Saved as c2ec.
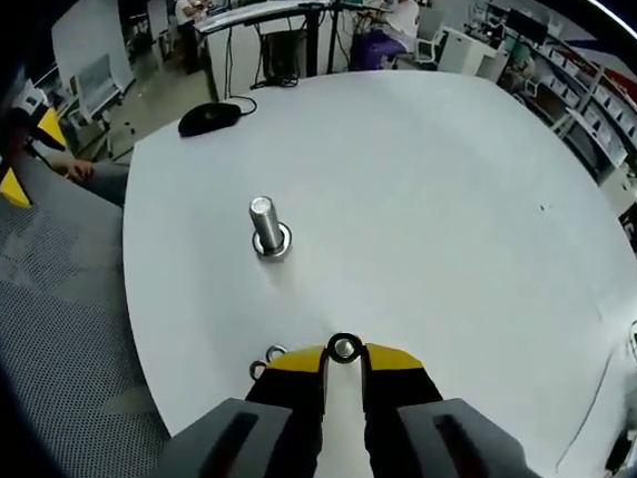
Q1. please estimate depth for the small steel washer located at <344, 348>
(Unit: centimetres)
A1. Depth: 12.9 cm.

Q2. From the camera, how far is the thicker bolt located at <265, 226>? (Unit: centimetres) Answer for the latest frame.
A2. Looks like 17.8 cm.

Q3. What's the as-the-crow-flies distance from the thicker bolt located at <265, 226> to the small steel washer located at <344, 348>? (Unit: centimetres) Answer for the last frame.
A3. I get 10.5 cm.

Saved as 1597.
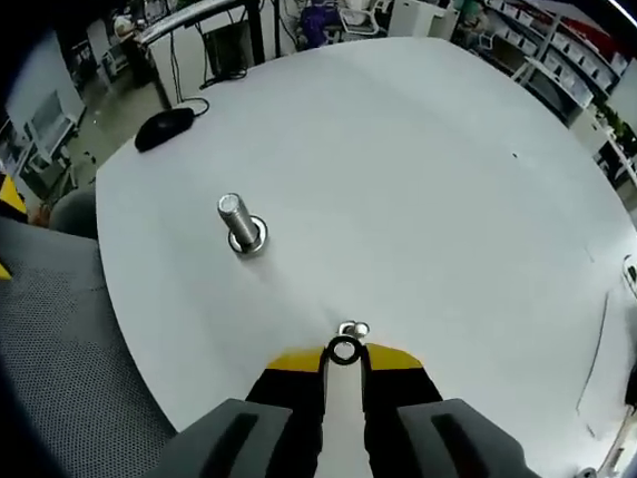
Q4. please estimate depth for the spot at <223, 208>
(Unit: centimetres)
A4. Close to 15.4 cm.

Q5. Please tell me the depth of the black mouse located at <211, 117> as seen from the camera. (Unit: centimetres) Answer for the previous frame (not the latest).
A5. Looks like 31.2 cm.

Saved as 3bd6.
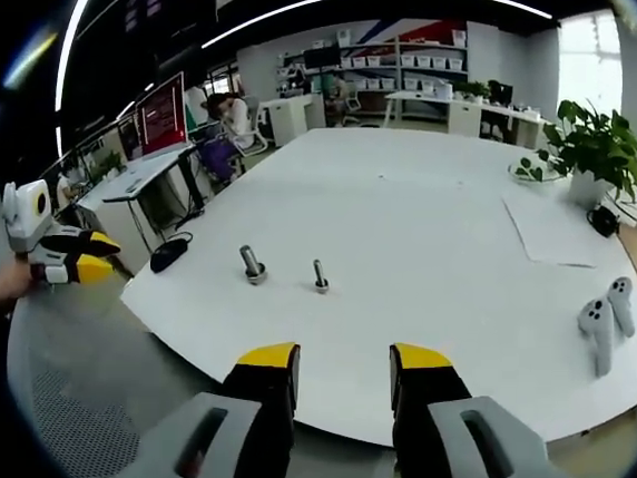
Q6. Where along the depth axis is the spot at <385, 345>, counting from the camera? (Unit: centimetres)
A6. About 26.6 cm.

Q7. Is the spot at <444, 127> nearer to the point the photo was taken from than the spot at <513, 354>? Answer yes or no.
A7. No.

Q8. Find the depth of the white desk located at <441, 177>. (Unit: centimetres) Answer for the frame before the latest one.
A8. Maybe 25.2 cm.

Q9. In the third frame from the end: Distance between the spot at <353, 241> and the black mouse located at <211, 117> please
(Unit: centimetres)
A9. Around 29.7 cm, point to point.

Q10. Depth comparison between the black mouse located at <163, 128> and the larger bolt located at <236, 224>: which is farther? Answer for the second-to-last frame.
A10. The black mouse is farther.

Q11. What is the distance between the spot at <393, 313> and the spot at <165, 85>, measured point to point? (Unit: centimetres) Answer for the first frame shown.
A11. Somewhere around 354.2 cm.

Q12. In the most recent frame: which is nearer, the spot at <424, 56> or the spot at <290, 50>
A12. The closer one is the spot at <424, 56>.

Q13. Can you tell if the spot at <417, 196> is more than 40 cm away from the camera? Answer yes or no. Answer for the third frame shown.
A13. Yes.

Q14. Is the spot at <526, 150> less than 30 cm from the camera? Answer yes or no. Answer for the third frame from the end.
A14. No.

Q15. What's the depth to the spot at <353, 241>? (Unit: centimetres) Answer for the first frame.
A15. Somewhere near 23.0 cm.

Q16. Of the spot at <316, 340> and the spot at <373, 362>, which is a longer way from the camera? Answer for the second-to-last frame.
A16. The spot at <316, 340> is the farther one.

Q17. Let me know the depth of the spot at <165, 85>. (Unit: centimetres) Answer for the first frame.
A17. Roughly 211.1 cm from the viewpoint.

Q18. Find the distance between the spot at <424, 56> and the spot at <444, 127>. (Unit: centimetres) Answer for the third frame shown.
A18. It comes to 190.0 cm.

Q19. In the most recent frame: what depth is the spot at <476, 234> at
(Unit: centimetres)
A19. Its depth is about 38.8 cm.

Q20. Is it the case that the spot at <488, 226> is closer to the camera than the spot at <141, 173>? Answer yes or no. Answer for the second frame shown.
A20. Yes.

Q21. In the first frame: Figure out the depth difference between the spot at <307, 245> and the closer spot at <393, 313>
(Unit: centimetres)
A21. 3.3 cm more distance.

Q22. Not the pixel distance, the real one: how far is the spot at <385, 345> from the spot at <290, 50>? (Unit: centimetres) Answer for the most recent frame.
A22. About 668.4 cm, straight-line.

